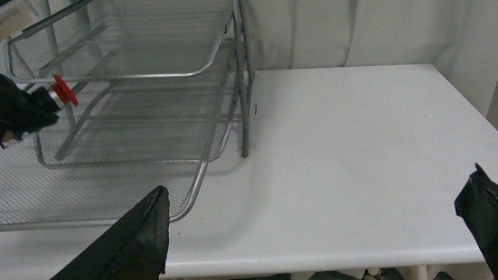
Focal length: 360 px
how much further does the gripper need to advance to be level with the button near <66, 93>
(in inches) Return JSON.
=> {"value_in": 9.4}
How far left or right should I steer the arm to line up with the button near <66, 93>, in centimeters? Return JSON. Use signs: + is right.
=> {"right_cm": -21.5}
